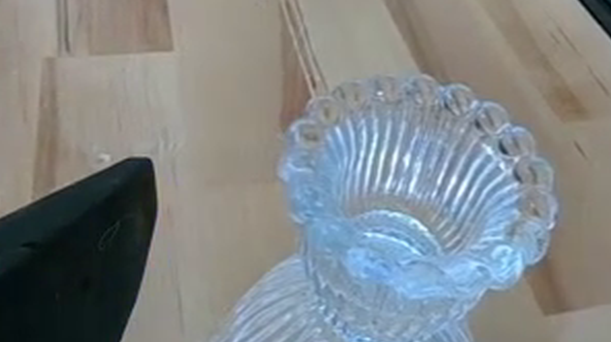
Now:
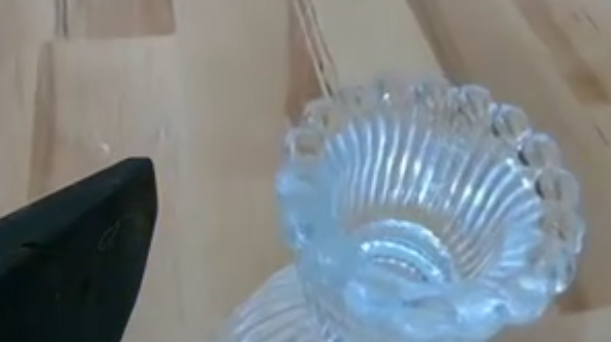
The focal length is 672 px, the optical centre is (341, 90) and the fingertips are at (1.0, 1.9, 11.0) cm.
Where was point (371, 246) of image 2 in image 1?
[364, 228]
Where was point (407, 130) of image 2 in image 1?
[398, 125]
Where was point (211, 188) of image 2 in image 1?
[208, 196]
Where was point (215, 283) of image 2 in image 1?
[211, 285]
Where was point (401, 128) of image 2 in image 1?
[393, 123]
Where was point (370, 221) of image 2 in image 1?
[364, 211]
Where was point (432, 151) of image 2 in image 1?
[421, 145]
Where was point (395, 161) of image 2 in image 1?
[387, 154]
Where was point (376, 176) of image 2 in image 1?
[370, 167]
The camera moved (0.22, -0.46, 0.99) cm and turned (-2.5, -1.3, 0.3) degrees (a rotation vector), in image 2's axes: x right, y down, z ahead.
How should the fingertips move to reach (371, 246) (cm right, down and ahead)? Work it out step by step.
Match in image 1: (364, 228)
Lens distortion: small
Without the rotation = (364, 228) rotated by (2.5, 1.3, -0.3) degrees = (380, 198)
Disparity in y = 198 - 246 = -48 px
Pixels from centre = 198 - 90 = 108 px
Depth = (focal length * move down - pixels from centre * move ahead) / disparity = (672 * (-0.46) - 108 * 0.99) / (-48) = (-309.12 - 106.92) / (-48) = -416.04 / (-48) = 8.7 cm
Right of the camera = (x - centre x) * depth / focal length = (371 - 341) * 8.7 / 672 = 0.4 cm
Down from the camera = (y - centre y) * depth / focal length = (246 - 90) * 8.7 / 672 = 2.0 cm
From the fingertips = (right, down, depth) - fingertips = (0.4, 2.0, 8.7) - (1.0, 1.9, 11.0) = (-0.6, 0.1, -2.3) cm
Between the fingers? yes
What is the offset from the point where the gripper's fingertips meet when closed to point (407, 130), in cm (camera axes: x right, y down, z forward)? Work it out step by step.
Match in image 1: (398, 125)
Lens distortion: small
Without the rotation = (398, 125) rotated by (2.5, 1.3, -0.3) degrees = (413, 95)
Disparity in y = 95 - 130 = -35 px
Pixels from centre = 95 - 90 = 5 px
Depth = (focal length * move down - pixels from centre * move ahead) / disparity = (672 * (-0.46) - 5 * 0.99) / (-35) = (-309.12 - 4.95) / (-35) = -314.07 / (-35) = 9.0 cm
Right of the camera = (x - centre x) * depth / focal length = (407 - 341) * 9.0 / 672 = 0.9 cm
Down from the camera = (y - centre y) * depth / focal length = (130 - 90) * 9.0 / 672 = 0.5 cm
From the fingertips = (right, down, depth) - fingertips = (0.9, 0.5, 9.0) - (1.0, 1.9, 11.0) = (-0.1, -1.4, -2.0) cm
Between the fingers? no
